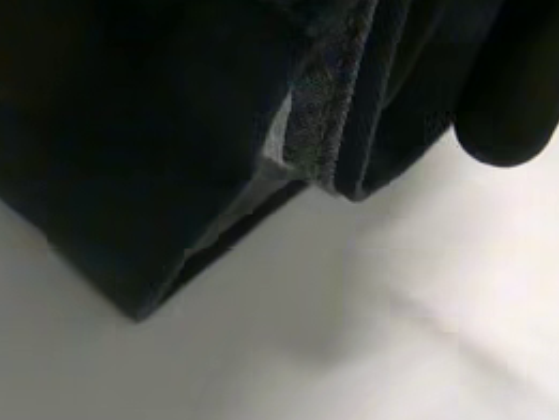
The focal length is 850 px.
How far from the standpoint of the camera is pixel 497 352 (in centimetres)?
18.5

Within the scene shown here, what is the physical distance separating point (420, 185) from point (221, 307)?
8.0 centimetres

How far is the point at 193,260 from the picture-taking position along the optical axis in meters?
0.147

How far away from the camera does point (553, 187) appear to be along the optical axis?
25.2 centimetres

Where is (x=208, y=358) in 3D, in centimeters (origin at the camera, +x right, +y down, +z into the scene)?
(-1.1, 2.4, 13.7)

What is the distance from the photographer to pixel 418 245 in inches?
7.55

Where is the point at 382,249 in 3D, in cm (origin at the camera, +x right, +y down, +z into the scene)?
(2.2, 0.8, 18.2)

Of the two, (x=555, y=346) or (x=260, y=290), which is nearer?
(x=260, y=290)

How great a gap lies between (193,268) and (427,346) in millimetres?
54

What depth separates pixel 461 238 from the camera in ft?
0.668

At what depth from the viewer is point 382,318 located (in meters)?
0.169

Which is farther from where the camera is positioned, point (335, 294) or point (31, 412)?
point (335, 294)

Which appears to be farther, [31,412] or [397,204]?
[397,204]

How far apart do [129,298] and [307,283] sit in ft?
0.144

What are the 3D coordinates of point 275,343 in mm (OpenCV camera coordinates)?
(-1, 23, 147)

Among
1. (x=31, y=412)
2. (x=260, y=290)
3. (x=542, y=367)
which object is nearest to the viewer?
(x=31, y=412)

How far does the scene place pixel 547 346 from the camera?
197 millimetres

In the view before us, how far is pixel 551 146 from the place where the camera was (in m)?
0.269

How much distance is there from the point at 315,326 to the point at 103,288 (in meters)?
0.044

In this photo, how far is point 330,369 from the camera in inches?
5.98

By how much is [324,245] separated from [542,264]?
75 mm

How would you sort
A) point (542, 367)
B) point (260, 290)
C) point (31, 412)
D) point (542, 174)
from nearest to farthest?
1. point (31, 412)
2. point (260, 290)
3. point (542, 367)
4. point (542, 174)
